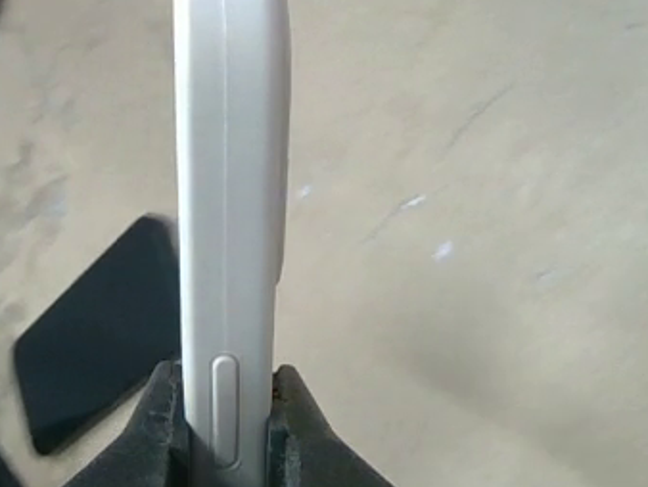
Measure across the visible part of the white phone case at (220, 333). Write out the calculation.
Physical size ≈ 1.1 cm
Edge pixels: (181, 334), (273, 332)
Size in pixels = √((273 − 181)² + (334 − 332)²) = 92 px
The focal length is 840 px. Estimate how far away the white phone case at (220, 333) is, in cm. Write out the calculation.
Distance from the camera = focal length × physical size / size in pixels = 840 × 1.1 / 92 = 10.0 cm
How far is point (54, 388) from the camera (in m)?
0.441
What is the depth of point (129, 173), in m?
0.420
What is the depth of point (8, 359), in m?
0.500
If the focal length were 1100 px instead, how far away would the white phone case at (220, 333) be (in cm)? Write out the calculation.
Distance from the camera = focal length × physical size / size in pixels = 1100 × 1.1 / 92 = 13.2 cm
